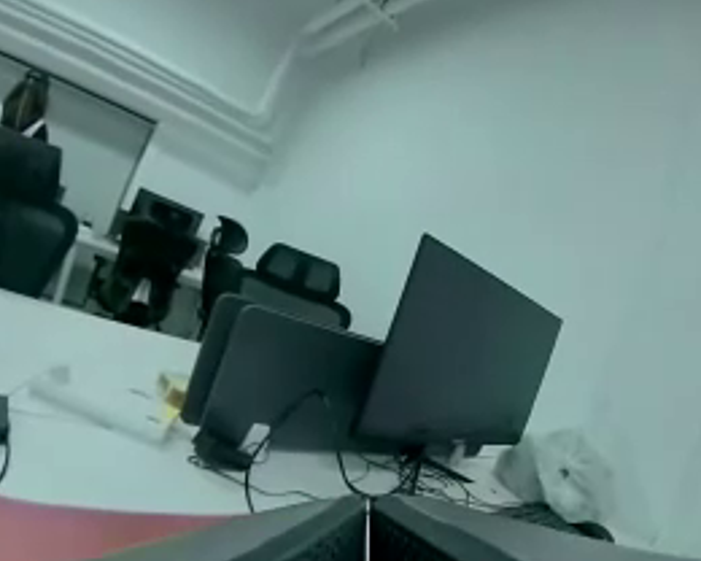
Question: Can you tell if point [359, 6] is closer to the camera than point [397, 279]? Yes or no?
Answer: No

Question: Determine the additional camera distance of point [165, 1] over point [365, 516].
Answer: Approx. 255 cm

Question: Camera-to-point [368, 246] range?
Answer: Approx. 219 cm

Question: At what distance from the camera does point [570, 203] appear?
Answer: Approx. 136 cm

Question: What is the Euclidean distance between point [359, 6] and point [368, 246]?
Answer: Approx. 180 cm

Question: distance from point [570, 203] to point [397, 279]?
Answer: Approx. 86 cm

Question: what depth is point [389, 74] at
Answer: Approx. 263 cm

